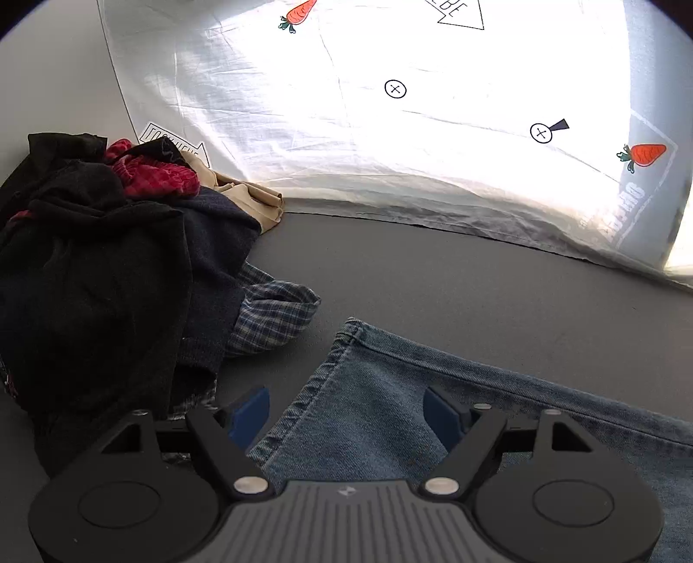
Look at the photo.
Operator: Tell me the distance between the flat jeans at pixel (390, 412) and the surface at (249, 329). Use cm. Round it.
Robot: 14
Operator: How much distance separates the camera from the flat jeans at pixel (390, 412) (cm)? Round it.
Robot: 23
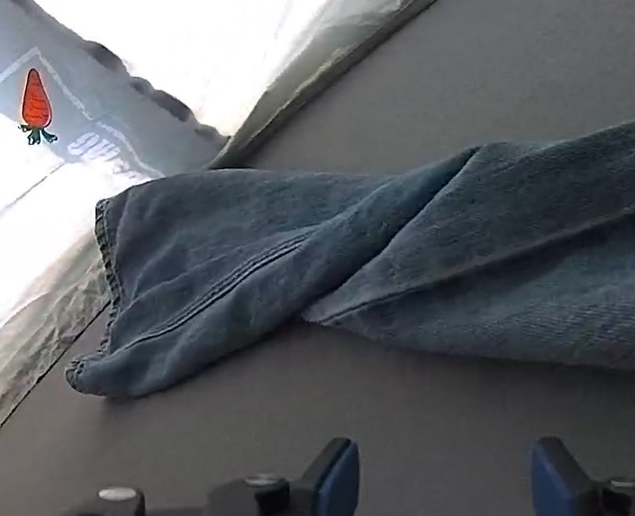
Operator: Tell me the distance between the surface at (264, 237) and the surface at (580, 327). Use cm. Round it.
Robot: 25
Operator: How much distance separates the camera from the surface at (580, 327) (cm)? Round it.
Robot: 21
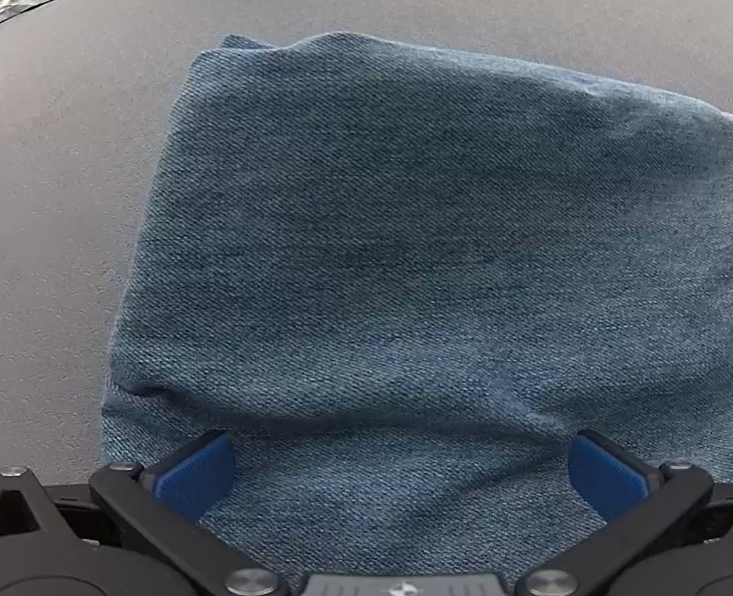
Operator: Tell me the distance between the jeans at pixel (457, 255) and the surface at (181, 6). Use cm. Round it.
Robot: 29
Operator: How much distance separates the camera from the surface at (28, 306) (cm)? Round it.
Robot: 21
